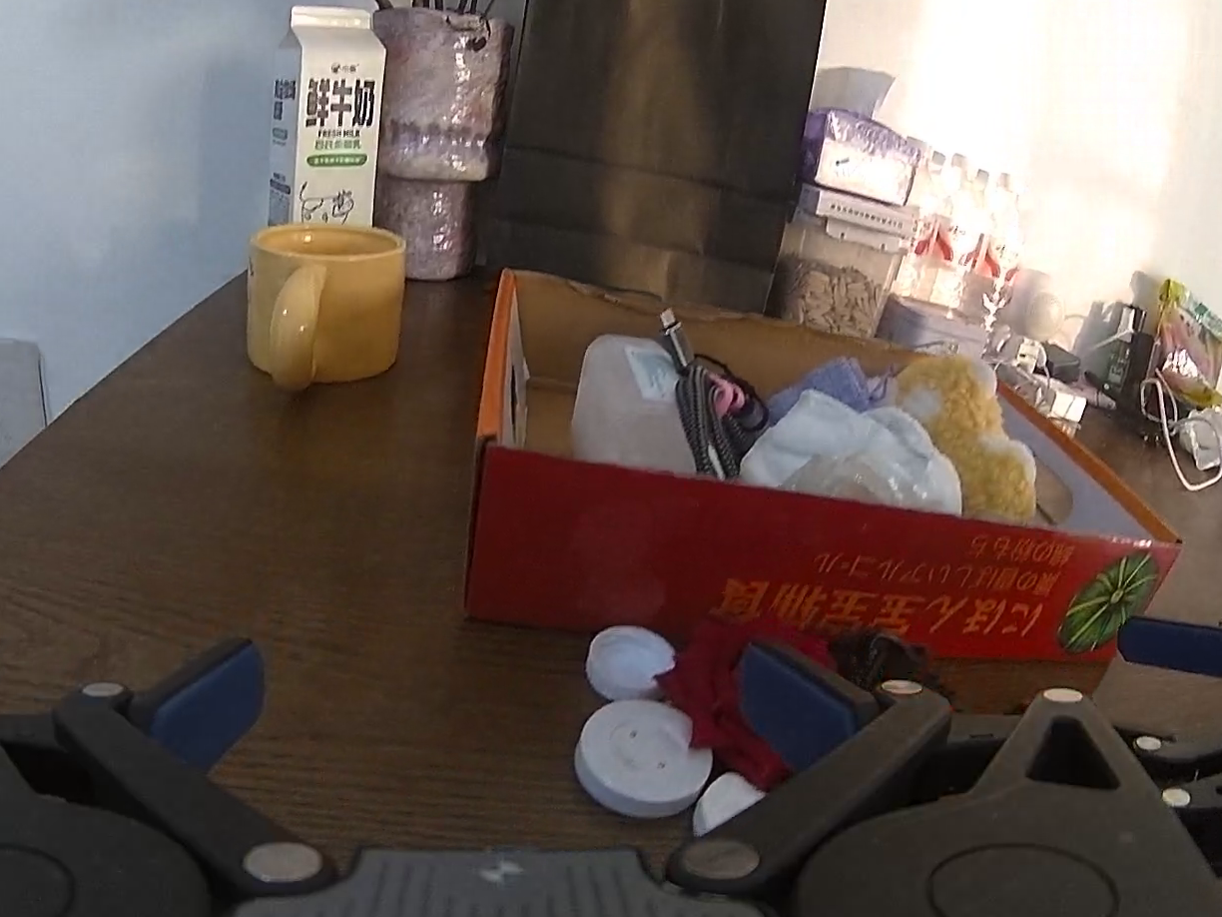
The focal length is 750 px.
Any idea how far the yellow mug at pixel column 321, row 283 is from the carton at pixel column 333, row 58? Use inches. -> 10.1 in
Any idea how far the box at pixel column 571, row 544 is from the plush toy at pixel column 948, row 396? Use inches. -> 8.1 in
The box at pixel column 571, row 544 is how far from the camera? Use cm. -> 24.1 cm
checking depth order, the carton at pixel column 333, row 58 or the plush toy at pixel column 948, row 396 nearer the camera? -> the plush toy
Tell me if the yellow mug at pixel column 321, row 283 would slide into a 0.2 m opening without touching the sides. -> yes
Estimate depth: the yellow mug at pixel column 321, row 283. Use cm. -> 38.3 cm
